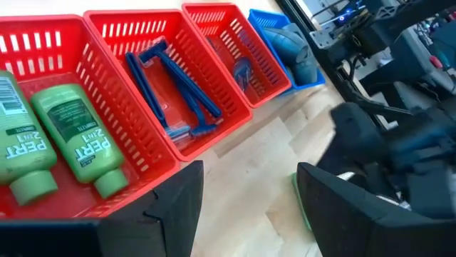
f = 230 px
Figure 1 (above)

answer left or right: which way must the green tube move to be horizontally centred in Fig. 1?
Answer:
right
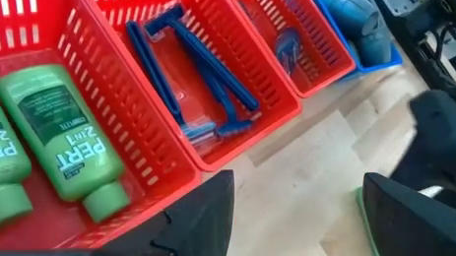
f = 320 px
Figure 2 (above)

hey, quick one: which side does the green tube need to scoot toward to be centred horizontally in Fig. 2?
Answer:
right
